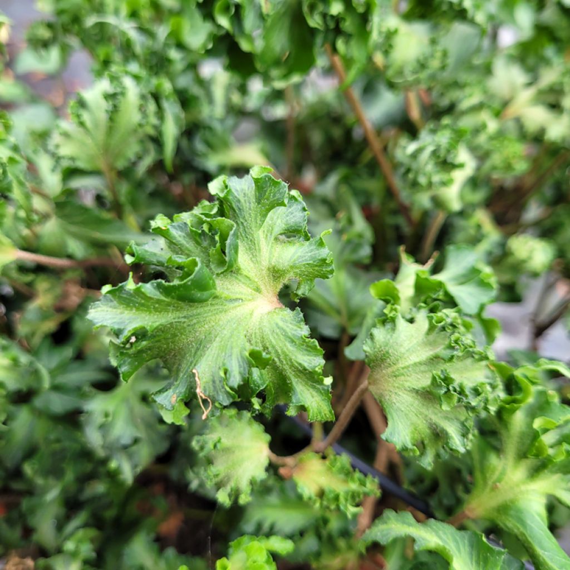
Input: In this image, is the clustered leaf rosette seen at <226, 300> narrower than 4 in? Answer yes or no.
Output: Yes.
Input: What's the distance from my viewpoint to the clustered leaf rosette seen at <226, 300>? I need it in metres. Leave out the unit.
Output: 0.208
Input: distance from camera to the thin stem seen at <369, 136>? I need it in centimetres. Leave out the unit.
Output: 31.0
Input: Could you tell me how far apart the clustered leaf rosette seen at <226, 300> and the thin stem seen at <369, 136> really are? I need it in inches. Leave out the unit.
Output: 5.0
